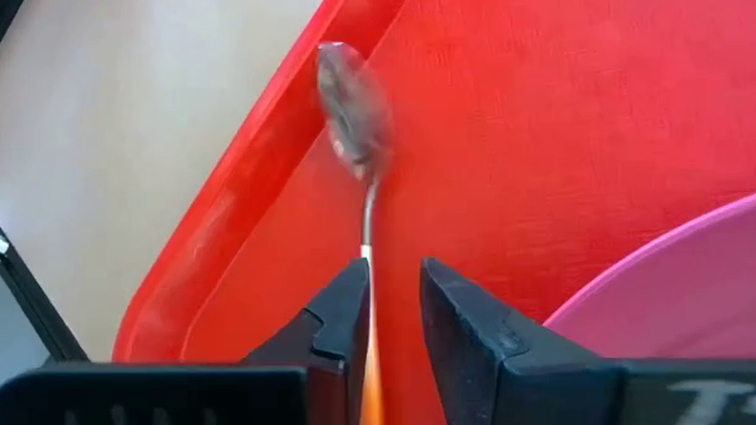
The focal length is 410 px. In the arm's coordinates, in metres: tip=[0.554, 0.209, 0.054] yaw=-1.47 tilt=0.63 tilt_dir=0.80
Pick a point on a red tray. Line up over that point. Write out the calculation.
Red tray: pixel (575, 95)
Spot straight below the gripper: (446, 275)
Gap right in the image ≈ 0.047 m
Gap up in the image ≈ 0.064 m
Image right, in the arm's axes = (cos(yaw), sin(yaw)) = (cos(-1.47), sin(-1.47)) = (0.101, -0.995)
Image up, in the arm's axes = (-sin(yaw), cos(yaw)) = (0.995, 0.101)
Move = gap right × image right + gap up × image up = 0.047 × (0.101, -0.995) + 0.064 × (0.995, 0.101) = (0.068, -0.040) m
Target = tip + move = (0.554, 0.209) + (0.068, -0.040) = (0.622, 0.169) m
Distance to move = √(0.068² + (-0.040)²) = 0.079 m
Lined up before the move (within 0.02 m)? 0.079 ≥ 0.02, so no
